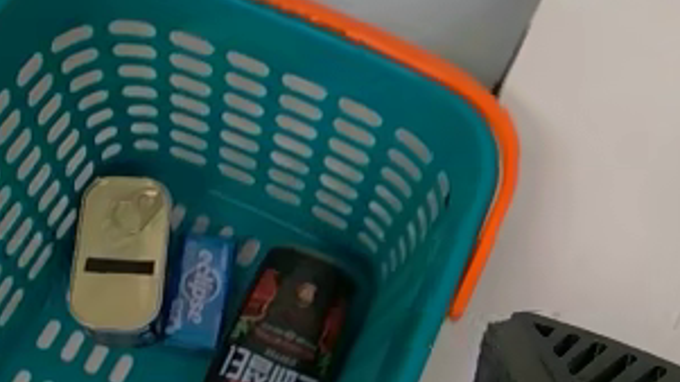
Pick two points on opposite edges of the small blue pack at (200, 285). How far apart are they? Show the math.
Actual span: about 7.6 cm
Edges: (189, 349), (209, 236)
Apparent span = sqrt((209 - 189)^2 + (349 - 236)^2) = 115 px
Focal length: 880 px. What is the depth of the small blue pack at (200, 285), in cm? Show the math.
Depth = focal length * actual span / apparent span = 880 * 7.6 / 115 = 58.2 cm
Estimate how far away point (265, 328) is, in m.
0.503
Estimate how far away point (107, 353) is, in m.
0.567
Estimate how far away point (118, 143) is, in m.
0.582
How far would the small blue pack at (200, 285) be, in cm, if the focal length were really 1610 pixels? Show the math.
Depth = focal length * actual span / apparent span = 1610 * 7.6 / 115 = 106.4 cm
